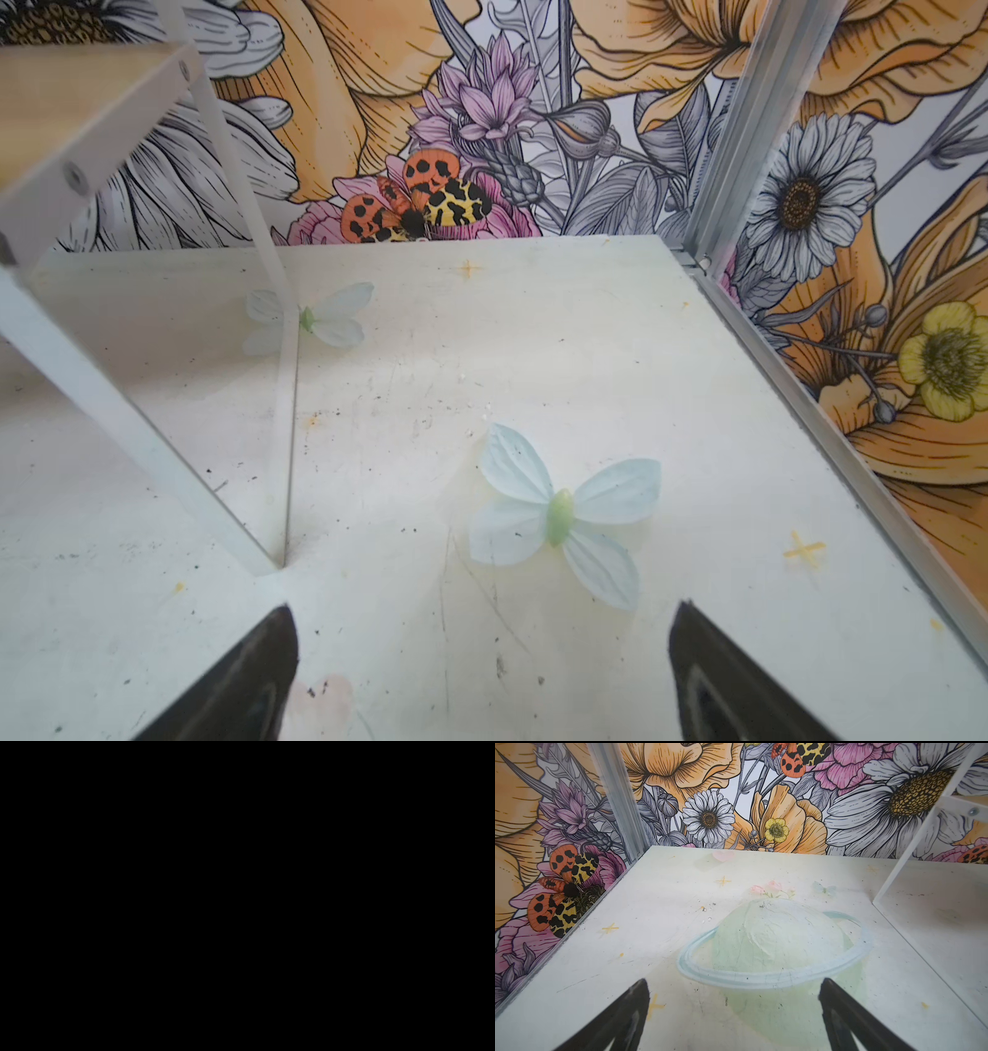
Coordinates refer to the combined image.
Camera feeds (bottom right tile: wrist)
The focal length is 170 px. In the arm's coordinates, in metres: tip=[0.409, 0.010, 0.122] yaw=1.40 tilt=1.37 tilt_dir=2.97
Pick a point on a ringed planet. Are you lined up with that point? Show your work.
Ringed planet: at (775, 951)
Spot straight below the gripper: (733, 1047)
Error right in the image: about 0.057 m
Error up in the image: about 0.093 m
Image right, in the arm's axes = (cos(yaw), sin(yaw)) = (cos(1.40), sin(1.40)) = (0.170, 0.985)
Image up, in the arm's axes = (-sin(yaw), cos(yaw)) = (-0.985, 0.170)
Move = error right * image right + error up * image up = 0.057 * (0.170, 0.985) + 0.093 * (-0.985, 0.170) = (-0.082, 0.072) m
New position = tip + move = (0.409, 0.010) + (-0.082, 0.072) = (0.327, 0.082) m
Length of the move = sqrt((-0.082)^2 + 0.072^2) = 0.109 m
Lined up (within 0.02 m)? 0.109 >= 0.02, so no
